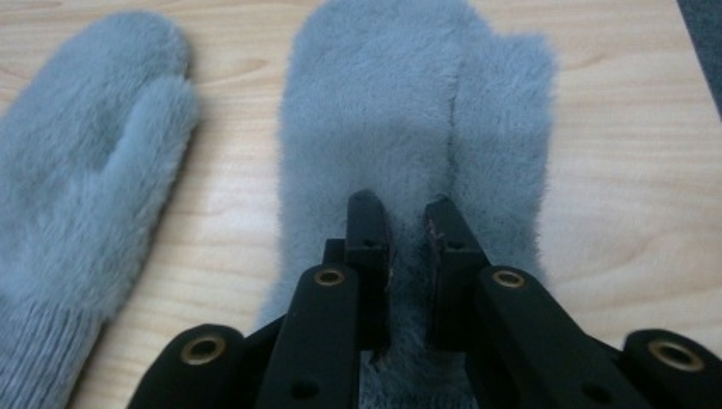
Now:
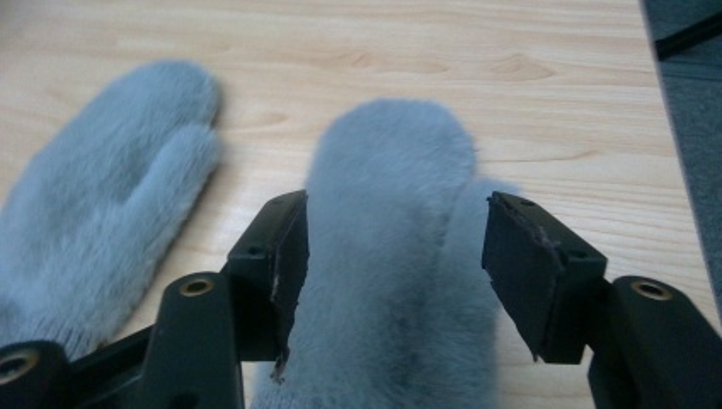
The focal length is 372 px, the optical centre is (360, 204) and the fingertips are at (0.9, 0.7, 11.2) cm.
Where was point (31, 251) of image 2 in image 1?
[5, 233]
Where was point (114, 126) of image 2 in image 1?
[75, 89]
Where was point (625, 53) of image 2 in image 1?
out of view
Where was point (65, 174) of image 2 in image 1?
[28, 146]
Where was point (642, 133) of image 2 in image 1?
[653, 30]
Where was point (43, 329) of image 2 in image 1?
[36, 314]
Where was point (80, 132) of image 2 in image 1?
[37, 99]
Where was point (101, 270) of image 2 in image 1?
[89, 244]
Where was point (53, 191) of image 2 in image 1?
[17, 166]
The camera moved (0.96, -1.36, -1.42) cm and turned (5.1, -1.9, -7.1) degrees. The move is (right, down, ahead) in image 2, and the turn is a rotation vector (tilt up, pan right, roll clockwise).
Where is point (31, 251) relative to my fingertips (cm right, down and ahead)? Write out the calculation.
Match in image 1: (5, 233)
Lens distortion: small
Without the rotation = (5, 233) rotated by (-5.1, 1.9, 7.1) degrees = (23, 223)
Shift in y = 223 - 251 = -28 px
Pixels from centre = 223 - 204 = 19 px
Depth = (focal length × move down - pixels from centre × move ahead) / shift = (372 × (-1.36) - 19 × (-1.42)) / (-28) = (-505.92 - (-26.98)) / (-28) = -478.94 / (-28) = 17.1 cm
Right of the camera ≈ -15.3 cm
Down from the camera ≈ 2.2 cm
From the fingertips = (right, down, depth) - fingertips = (-15.3, 2.2, 17.1) - (0.9, 0.7, 11.2) = (-16.2, 1.5, 5.9) cm
Is that point where the fingertips would close? no
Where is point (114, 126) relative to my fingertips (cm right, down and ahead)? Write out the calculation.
Match in image 1: (75, 89)
Lens distortion: small
Without the rotation = (75, 89) rotated by (-5.1, 1.9, 7.1) degrees = (115, 95)
Shift in y = 95 - 126 = -31 px
Pixels from centre = 95 - 204 = -109 px
Depth = (focal length × move down - pixels from centre × move ahead) / shift = (372 × (-1.36) - (-109) × (-1.42)) / (-31) = (-505.92 - 154.78) / (-31) = -660.7 / (-31) = 21.3 cm
Right of the camera = (x - centre x) × depth / focal length = (114 - 360) × 21.3 / 372 = -14.1 cm
Down from the camera = (y - centre y) × depth / focal length = (126 - 204) × 21.3 / 372 = -4.5 cm
From the fingertips = (right, down, depth) - fingertips = (-14.1, -4.5, 21.3) - (0.9, 0.7, 11.2) = (-15.0, -5.2, 10.1) cm
Is that point where the fingertips would close? no
